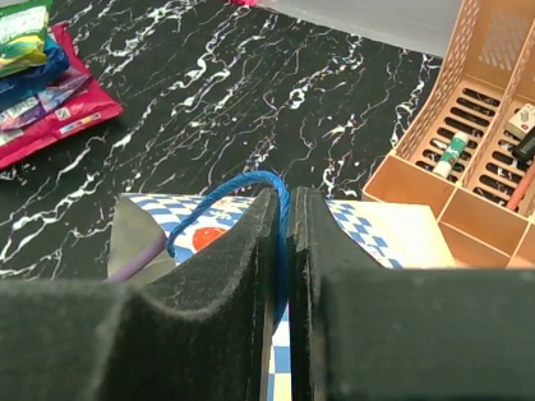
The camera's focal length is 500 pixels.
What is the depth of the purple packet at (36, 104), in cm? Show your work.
Actual size: about 12.4 cm
Opposite edges: (0, 128), (84, 74)
Size in the image = sqrt((84 - 0)^2 + (128 - 74)^2) = 100 px
Distance = focal length * actual size / size in the image = 500 * 12.4 / 100 = 62.0 cm
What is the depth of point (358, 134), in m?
0.697
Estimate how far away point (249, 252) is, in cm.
9.7
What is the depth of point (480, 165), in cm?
65.0
